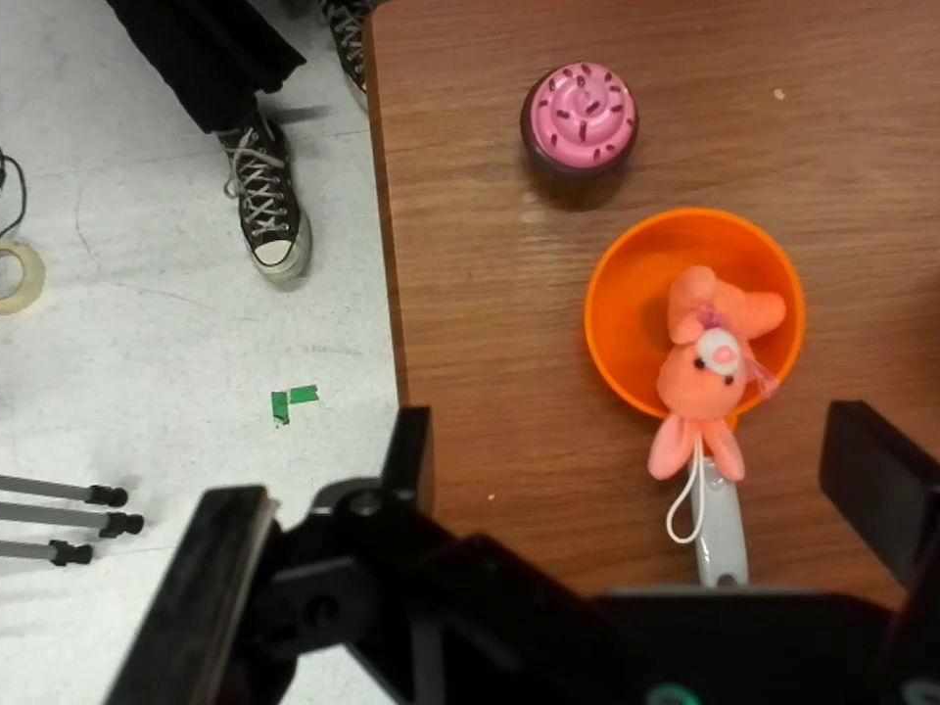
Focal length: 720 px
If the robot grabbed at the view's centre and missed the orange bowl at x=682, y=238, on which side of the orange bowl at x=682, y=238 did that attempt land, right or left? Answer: left
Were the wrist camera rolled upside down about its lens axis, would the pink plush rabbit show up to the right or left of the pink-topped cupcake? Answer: left
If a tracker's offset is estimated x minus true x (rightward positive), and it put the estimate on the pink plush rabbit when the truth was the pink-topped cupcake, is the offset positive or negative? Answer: positive
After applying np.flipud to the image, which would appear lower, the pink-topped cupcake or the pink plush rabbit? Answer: the pink-topped cupcake
